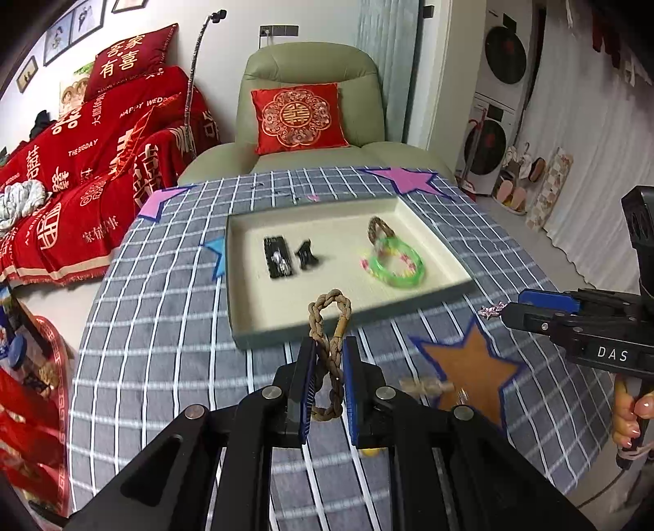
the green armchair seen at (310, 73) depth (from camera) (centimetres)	96.3
